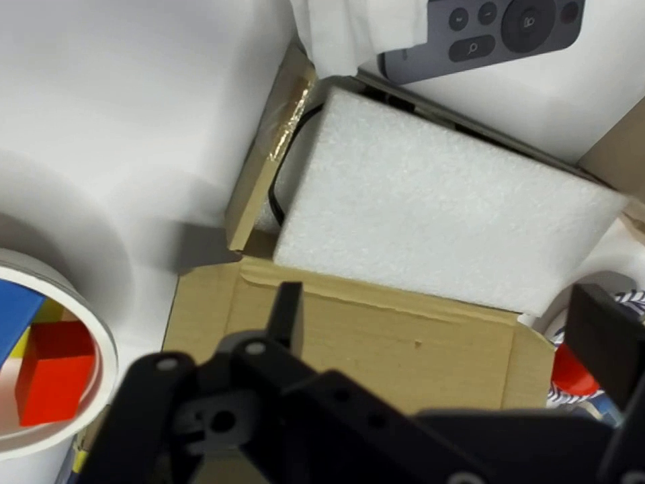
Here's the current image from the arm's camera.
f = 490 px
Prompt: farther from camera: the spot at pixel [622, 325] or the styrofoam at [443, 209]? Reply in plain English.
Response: Of the spot at pixel [622, 325] and the styrofoam at [443, 209], the camera is farther from the styrofoam at [443, 209].

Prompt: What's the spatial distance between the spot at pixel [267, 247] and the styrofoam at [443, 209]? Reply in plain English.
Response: A string stretched from the spot at pixel [267, 247] to the styrofoam at [443, 209] would measure 11.7cm.

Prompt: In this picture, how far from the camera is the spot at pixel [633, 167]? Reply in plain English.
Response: Looking through the camera, the spot at pixel [633, 167] is about 35.5cm away.

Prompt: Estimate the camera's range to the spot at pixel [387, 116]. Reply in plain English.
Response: The depth of the spot at pixel [387, 116] is 27.9cm.

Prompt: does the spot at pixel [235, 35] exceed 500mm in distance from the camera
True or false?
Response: false

